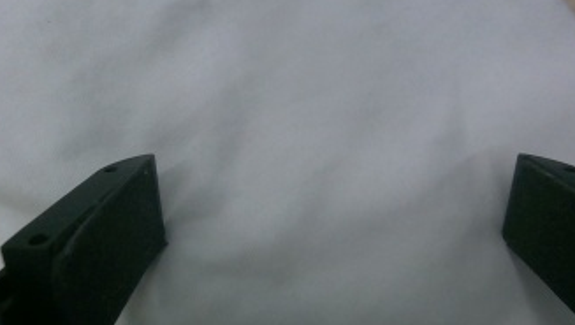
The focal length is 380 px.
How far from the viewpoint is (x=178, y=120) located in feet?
0.38

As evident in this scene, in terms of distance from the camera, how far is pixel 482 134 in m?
0.11

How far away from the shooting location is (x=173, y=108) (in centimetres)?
11.6

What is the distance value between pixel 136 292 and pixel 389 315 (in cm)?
6.2

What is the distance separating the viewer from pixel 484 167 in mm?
106

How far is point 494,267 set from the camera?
0.10 metres

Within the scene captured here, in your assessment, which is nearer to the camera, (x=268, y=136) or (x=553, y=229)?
(x=553, y=229)

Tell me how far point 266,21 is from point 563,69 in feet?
0.30

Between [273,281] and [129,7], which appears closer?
[273,281]

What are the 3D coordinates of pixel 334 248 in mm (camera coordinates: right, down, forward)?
(13, 23, 103)

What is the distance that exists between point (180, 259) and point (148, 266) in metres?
0.01

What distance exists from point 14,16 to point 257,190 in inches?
4.10

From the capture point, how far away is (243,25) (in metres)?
0.12

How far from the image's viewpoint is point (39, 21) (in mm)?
127

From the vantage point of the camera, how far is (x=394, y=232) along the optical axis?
0.10m

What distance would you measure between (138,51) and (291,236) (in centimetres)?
7.6

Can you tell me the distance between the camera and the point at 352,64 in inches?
4.58

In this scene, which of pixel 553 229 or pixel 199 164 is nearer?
pixel 553 229

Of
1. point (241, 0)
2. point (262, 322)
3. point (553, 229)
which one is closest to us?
point (553, 229)

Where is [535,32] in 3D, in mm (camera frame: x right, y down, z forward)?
(78, -41, 115)

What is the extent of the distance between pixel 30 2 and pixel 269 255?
0.389ft

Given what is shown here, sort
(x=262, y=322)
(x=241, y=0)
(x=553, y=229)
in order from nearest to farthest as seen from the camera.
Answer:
(x=553, y=229) → (x=262, y=322) → (x=241, y=0)

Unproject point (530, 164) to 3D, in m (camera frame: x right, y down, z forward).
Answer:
(0.051, 0.000, 0.080)
